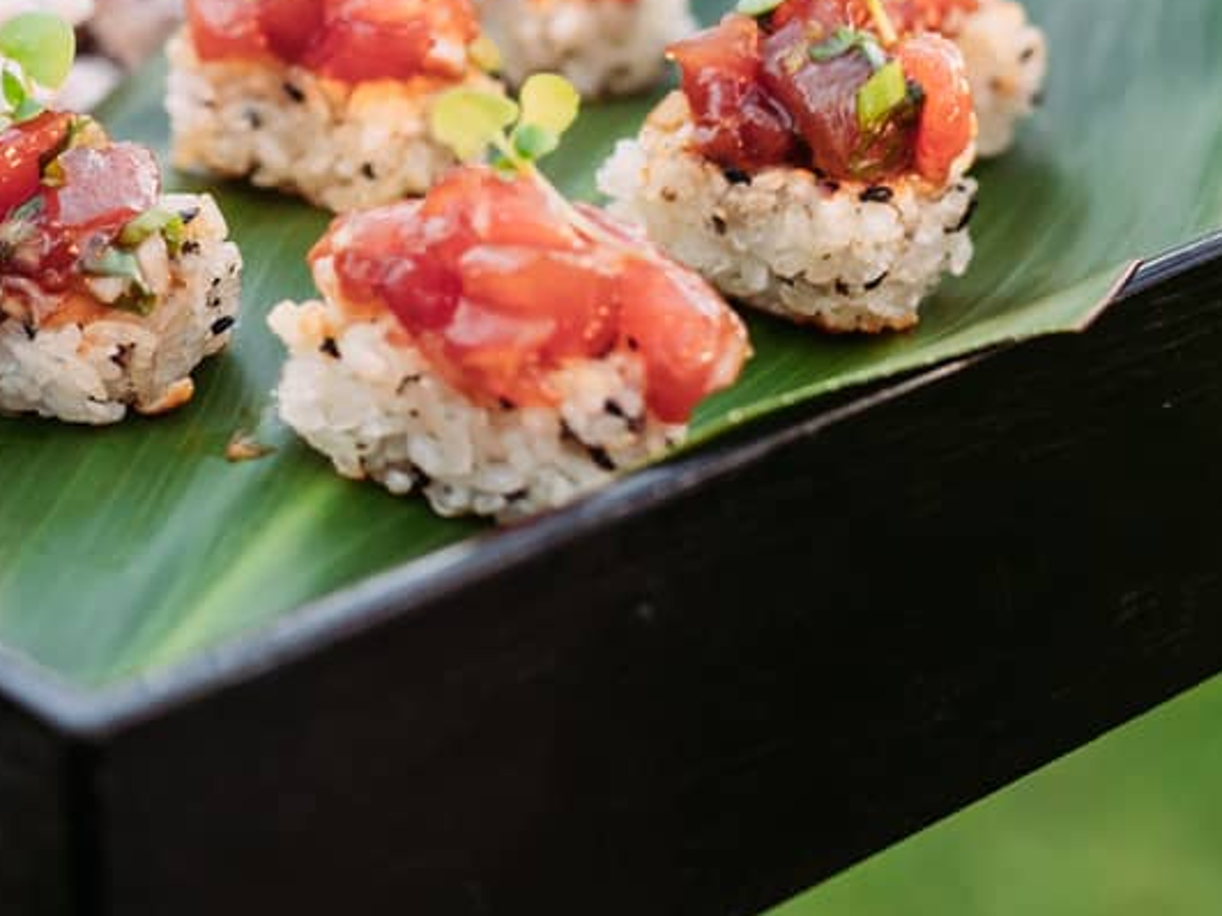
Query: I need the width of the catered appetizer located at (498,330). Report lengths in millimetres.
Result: 44
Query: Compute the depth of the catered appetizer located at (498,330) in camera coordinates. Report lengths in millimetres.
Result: 508
